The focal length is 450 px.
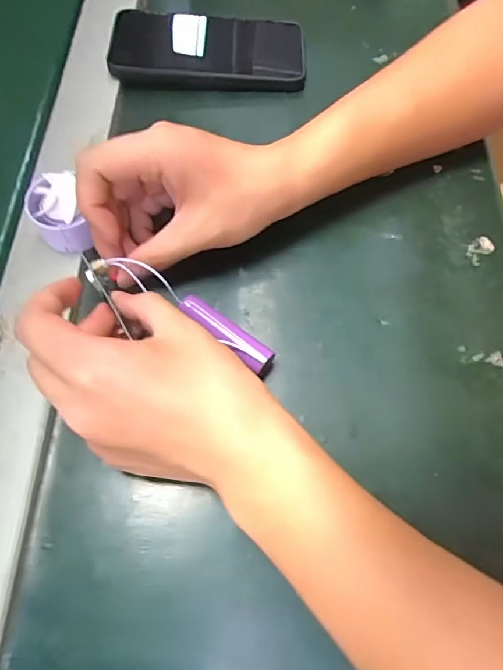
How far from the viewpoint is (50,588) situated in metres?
0.224

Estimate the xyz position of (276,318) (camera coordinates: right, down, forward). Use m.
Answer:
(0.016, -0.011, 0.292)

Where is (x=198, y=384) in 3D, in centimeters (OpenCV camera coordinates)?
(-2.4, 2.3, 20.6)

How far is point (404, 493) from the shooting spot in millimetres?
248

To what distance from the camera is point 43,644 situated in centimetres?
21.3

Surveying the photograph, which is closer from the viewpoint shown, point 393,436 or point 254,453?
point 254,453

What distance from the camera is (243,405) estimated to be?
20.9 centimetres

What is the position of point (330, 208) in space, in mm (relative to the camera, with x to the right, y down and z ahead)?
(58, -93, 329)

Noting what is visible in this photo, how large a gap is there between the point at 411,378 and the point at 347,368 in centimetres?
4.0

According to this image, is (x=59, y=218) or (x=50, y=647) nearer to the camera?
(x=50, y=647)

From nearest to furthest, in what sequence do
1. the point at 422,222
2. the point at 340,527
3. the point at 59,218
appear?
the point at 340,527 → the point at 59,218 → the point at 422,222

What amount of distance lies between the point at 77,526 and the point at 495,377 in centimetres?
25.8

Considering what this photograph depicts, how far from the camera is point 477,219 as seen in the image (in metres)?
0.325

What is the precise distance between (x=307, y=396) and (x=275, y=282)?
0.264 ft

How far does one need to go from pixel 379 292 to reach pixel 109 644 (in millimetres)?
250

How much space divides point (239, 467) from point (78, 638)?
11.6cm

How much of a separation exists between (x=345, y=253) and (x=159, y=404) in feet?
0.590

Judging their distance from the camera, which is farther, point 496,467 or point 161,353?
point 496,467

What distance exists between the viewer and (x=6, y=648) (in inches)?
8.36

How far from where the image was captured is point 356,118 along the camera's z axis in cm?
29.4

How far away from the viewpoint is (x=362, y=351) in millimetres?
283

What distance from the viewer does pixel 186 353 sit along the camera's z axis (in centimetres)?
21.3

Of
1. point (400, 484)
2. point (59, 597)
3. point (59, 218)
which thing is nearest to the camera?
point (59, 597)
